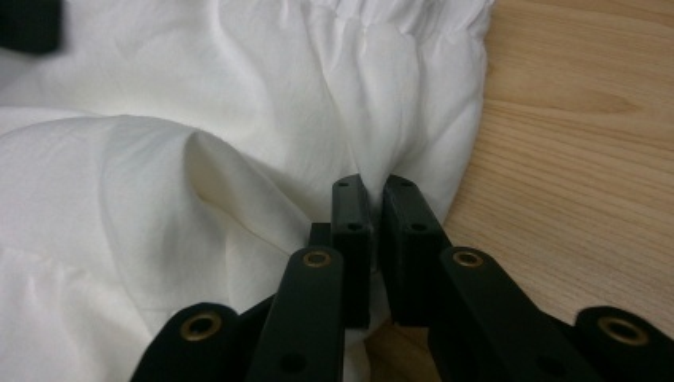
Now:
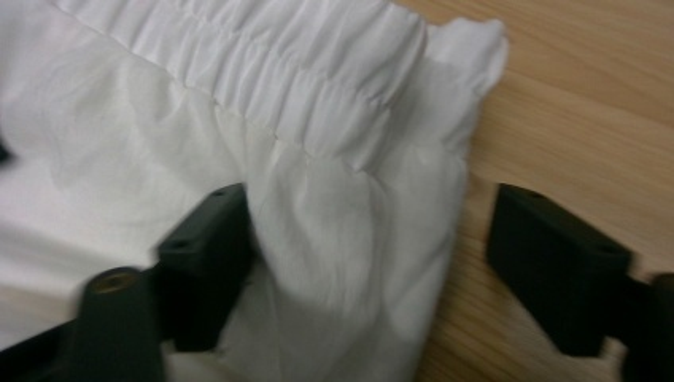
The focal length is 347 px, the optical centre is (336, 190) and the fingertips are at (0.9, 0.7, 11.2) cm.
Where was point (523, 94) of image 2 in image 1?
[523, 11]
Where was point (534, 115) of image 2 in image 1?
[532, 22]
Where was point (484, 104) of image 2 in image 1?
[493, 10]
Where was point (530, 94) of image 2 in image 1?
[528, 11]
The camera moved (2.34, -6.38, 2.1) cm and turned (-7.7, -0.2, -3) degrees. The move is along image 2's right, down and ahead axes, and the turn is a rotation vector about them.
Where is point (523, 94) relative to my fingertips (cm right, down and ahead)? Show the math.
In image 1: (523, 11)
Lens distortion: small
Corrected for the turn = (523, 11) rotated by (7.7, 0.2, 3) degrees = (551, -42)
Parallax in y = -42 − 94 = -136 px
Pixels from centre = -42 − 190 = -232 px
Depth = (focal length × move down − pixels from centre × move ahead) ÷ parallax = (347 × (-6.38) − (-232) × 2.1) ÷ (-136) = (-2213.86 − (-487.2)) ÷ (-136) = -1726.66 ÷ (-136) = 12.7 cm
Right of the camera = (x − centre x) × depth ÷ focal length = (523 − 336) × 12.7 ÷ 347 = 6.8 cm
Down from the camera = (y − centre y) × depth ÷ focal length = (94 − 190) × 12.7 ÷ 347 = -3.5 cm
From the fingertips = (right, down, depth) − fingertips = (6.8, -3.5, 12.7) − (0.9, 0.7, 11.2) = (5.9, -4.2, 1.5) cm
Between the fingers? no
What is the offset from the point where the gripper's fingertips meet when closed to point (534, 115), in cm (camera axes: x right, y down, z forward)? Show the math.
In image 1: (532, 22)
Lens distortion: small
Corrected for the turn = (532, 22) rotated by (7.7, 0.2, 3) degrees = (559, -29)
Parallax in y = -29 − 115 = -144 px
Pixels from centre = -29 − 190 = -219 px
Depth = (focal length × move down − pixels from centre × move ahead) ÷ parallax = (347 × (-6.38) − (-219) × 2.1) ÷ (-144) = (-2213.86 − (-459.9)) ÷ (-144) = -1753.96 ÷ (-144) = 12.2 cm
Right of the camera = (x − centre x) × depth ÷ focal length = (534 − 336) × 12.2 ÷ 347 = 7.0 cm
Down from the camera = (y − centre y) × depth ÷ focal length = (115 − 190) × 12.2 ÷ 347 = -2.6 cm
From the fingertips = (right, down, depth) − fingertips = (7.0, -2.6, 12.2) − (0.9, 0.7, 11.2) = (6.1, -3.3, 1.0) cm
Between the fingers? no
